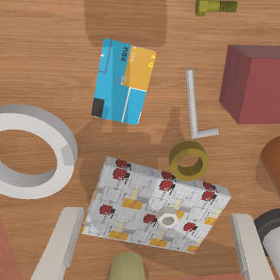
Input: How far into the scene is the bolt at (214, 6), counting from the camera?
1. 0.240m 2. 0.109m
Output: 1.
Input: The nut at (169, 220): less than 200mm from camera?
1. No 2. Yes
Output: 1.
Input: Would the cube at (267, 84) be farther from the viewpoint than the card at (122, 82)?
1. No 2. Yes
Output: 1.
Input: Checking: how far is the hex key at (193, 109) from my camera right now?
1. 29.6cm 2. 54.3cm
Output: 1.
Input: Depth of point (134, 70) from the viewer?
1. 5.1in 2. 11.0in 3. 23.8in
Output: 2.
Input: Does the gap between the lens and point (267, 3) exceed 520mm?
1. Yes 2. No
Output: 2.
